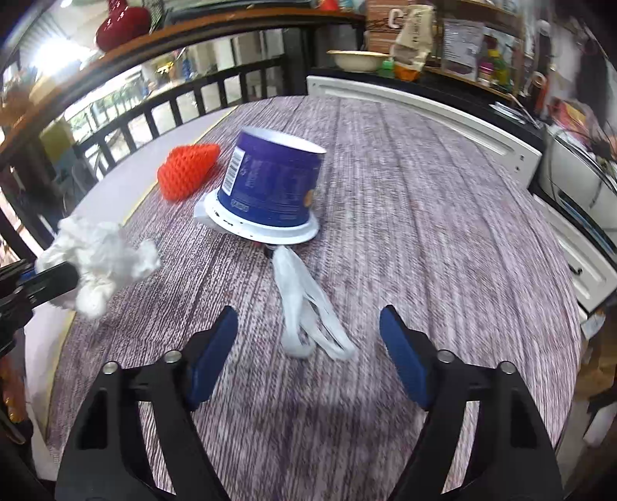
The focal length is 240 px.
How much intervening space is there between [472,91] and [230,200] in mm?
783

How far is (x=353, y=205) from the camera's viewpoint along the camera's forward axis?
218 millimetres

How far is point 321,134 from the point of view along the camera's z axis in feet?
1.074

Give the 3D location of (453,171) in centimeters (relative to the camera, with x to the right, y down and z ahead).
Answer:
(18.4, -10.0, 25.1)

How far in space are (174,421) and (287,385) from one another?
0.089m

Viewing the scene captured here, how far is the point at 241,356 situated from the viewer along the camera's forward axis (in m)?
0.135

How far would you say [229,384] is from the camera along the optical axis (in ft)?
0.404

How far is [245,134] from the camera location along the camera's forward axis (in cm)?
14.4

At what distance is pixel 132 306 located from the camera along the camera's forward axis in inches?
6.32

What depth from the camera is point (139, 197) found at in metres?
0.273

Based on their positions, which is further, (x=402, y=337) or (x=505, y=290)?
(x=505, y=290)

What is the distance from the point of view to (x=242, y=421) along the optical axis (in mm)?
108

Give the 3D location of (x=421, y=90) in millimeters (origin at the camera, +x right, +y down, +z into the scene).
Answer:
(298, -424, 476)

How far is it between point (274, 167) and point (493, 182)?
28.5 cm

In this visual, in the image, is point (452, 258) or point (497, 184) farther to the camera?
point (497, 184)

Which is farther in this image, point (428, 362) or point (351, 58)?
point (351, 58)

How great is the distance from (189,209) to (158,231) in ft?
0.140

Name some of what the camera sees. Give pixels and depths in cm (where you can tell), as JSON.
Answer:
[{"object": "round table", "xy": [424, 231], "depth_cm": 19.0}, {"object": "orange foam net", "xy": [187, 170]}, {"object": "upside-down purple cup", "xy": [270, 185], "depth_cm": 14.7}, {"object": "white plastic bag", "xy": [305, 308]}, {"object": "black railing", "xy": [174, 108], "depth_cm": 91.8}]
